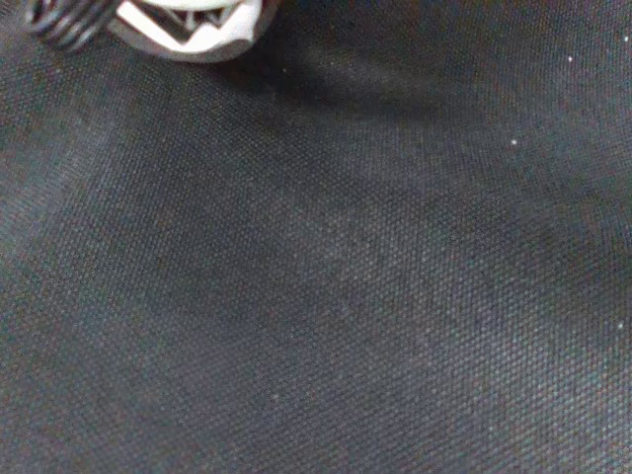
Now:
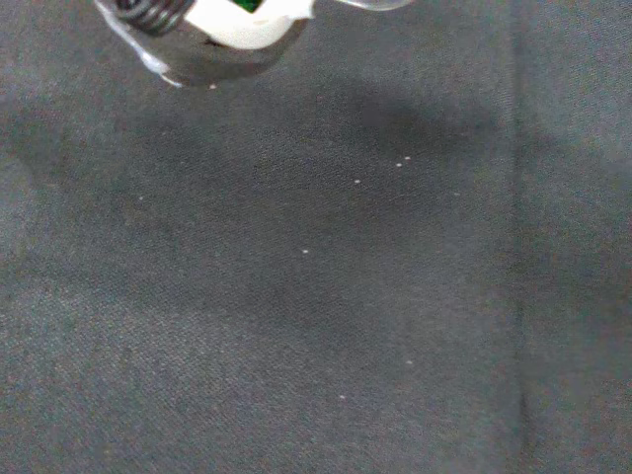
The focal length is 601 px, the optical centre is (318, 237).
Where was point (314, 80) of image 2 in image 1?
out of view
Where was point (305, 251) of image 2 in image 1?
[511, 144]
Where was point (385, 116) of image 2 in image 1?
out of view
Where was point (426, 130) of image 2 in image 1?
out of view
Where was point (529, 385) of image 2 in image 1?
out of view
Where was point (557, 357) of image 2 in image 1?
out of view
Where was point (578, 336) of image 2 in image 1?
out of view
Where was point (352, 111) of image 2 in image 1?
out of view
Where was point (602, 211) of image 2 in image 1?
out of view
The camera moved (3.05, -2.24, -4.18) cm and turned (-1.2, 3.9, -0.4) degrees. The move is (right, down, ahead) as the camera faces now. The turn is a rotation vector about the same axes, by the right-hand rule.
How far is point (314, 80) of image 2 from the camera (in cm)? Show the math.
Same point in image 1: out of view, so can't triangulate
Depth ≈ 17.7 cm
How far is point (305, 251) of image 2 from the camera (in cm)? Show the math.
Same point in image 1: (511, 144)
Lens distortion: small
With the camera's turn undone = (511, 144) rotated by (1.2, -3.9, 0.4) degrees = (468, 134)
Shift in x = 468 − 305 = 163 px
Pixels from centre = 468 − 318 = 150 px
Depth = (focal length × move right − pixels from centre × move ahead) / shift = (601 × 3.05 − 150 × (-4.18)) / 163 = (1833.05 − (-627)) / 163 = 2460.05 / 163 = 15.1 cm
